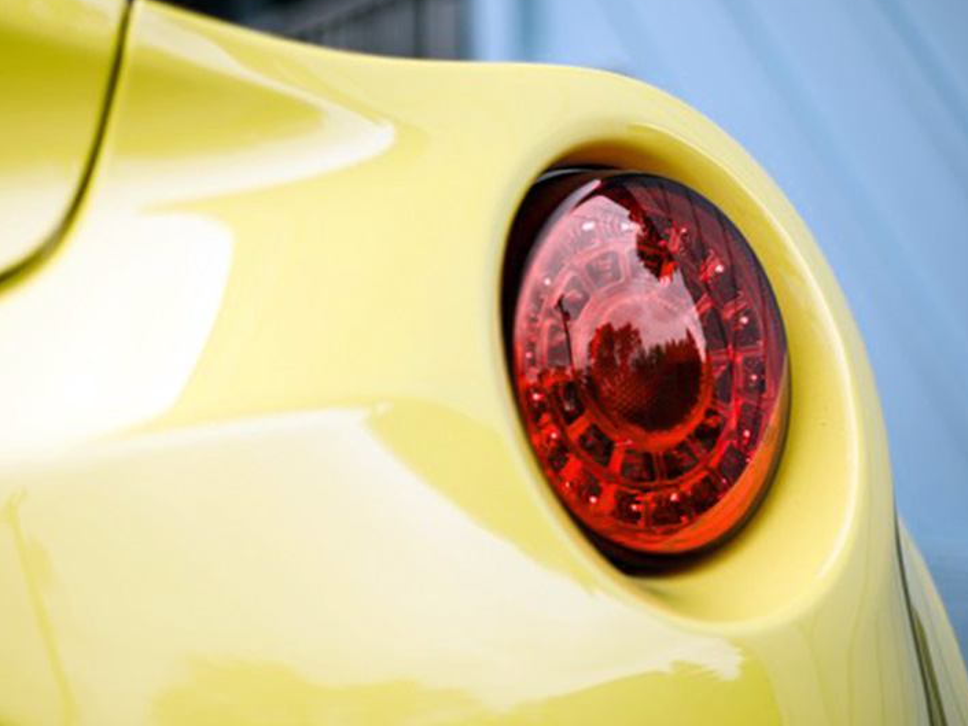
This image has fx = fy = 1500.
* **the taillight lens at pixel (647, 361) z-depth:** 668 millimeters
* **pixel (430, 540) depth (from camera):** 621 millimeters
* **3D dist the taillight lens at pixel (647, 361) to pixel (801, 331):** 107 millimeters
* **lens-to-pixel (801, 331) distance:** 730 millimeters
* **lens-to-pixel (326, 349) distance:** 633 millimeters
* **pixel (433, 100) distance from viewpoint:** 705 millimeters
